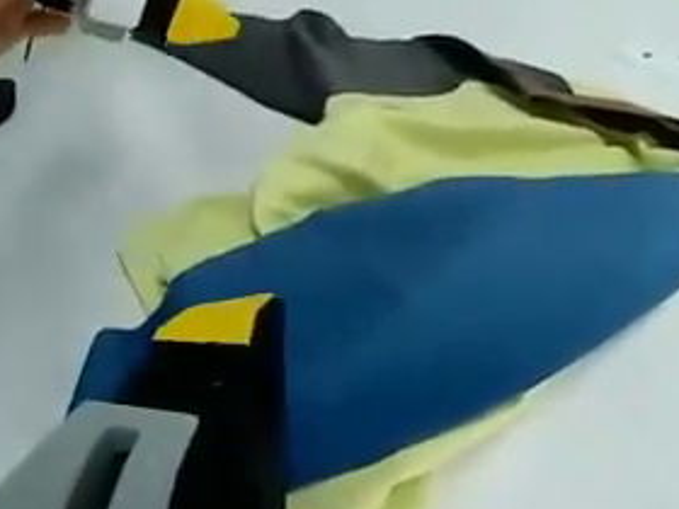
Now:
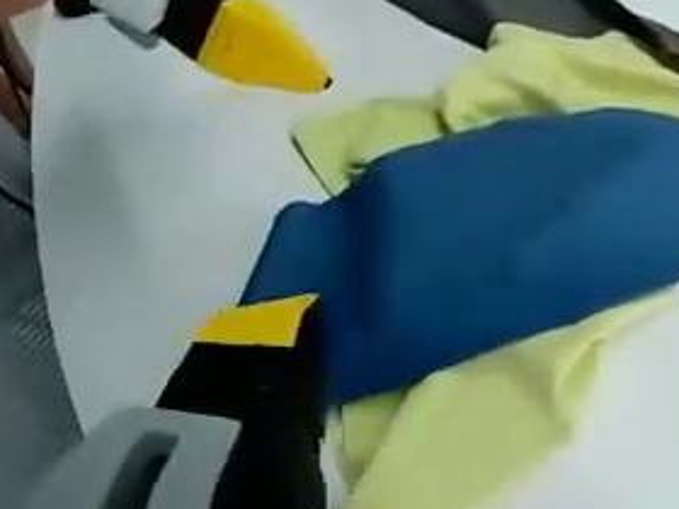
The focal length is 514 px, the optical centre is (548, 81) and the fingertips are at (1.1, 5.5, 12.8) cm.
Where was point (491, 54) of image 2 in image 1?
[313, 135]
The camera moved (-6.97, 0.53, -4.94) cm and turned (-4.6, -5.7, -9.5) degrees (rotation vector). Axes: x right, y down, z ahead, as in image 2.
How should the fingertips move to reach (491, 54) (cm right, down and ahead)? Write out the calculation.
In image 1: (313, 135)
Lens distortion: too large to triangulate
Estimated depth ≈ 32.0 cm
Right of the camera = (x − centre x) × depth ÷ focal length = (491 − 548) × 32.0 ÷ 514 = -3.5 cm
Down from the camera = (y − centre y) × depth ÷ focal length = (54 − 81) × 32.0 ÷ 514 = -1.7 cm
Offset = (right, down, depth) − fingertips = (-3.5, -1.7, 32.0) − (1.1, 5.5, 12.8) = (-4.6, -7.2, 19.2) cm
Would closing now pinch that exact spot? no
